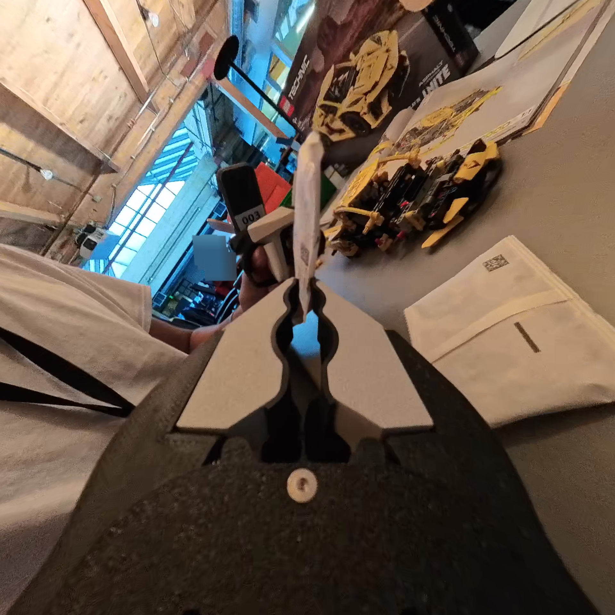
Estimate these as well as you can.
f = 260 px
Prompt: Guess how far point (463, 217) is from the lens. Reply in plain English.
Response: Estimated at 22.2 cm.

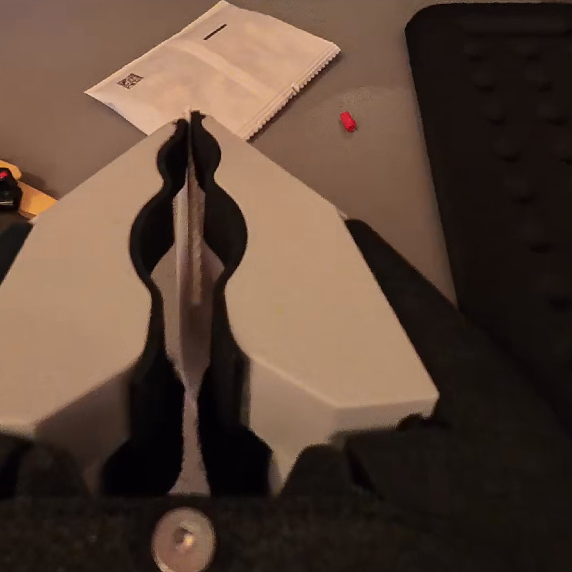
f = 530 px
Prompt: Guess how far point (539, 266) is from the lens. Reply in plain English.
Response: Estimated at 21.3 cm.

